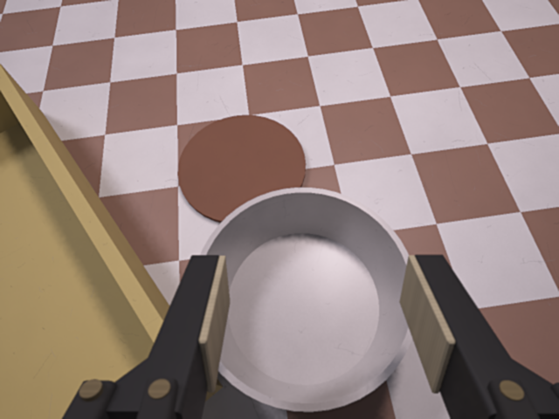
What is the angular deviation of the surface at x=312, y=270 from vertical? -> Around 90 deg.
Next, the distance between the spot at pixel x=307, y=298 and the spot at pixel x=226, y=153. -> Around 11.3 cm.
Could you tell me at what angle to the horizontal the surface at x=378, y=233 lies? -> Around 84 deg.
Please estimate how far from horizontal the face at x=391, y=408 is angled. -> Around 0 deg.
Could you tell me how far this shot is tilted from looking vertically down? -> Around 28 deg.
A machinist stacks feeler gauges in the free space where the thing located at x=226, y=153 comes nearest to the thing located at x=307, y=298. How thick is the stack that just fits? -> Around 1.5 cm.
